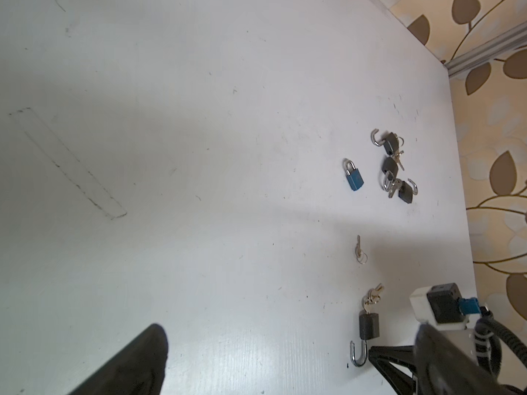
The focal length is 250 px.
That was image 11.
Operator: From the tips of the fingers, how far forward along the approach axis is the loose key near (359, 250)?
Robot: 9.0 in
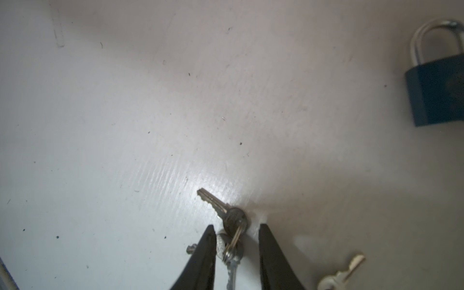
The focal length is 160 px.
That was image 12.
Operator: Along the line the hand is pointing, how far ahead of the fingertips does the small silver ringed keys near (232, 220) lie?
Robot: 0.4 in
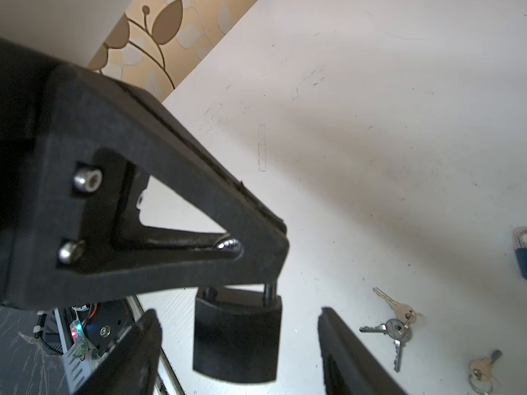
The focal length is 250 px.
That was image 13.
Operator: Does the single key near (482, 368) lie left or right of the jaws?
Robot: Right
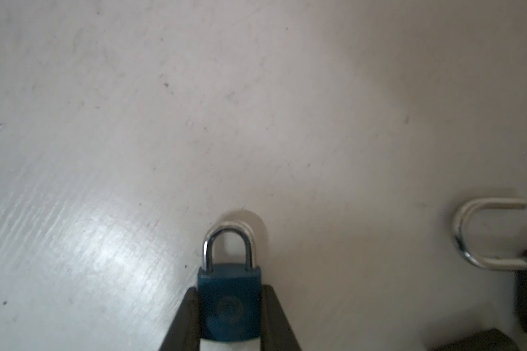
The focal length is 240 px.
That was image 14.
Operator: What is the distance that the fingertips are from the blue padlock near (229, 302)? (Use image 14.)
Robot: 0.3 in
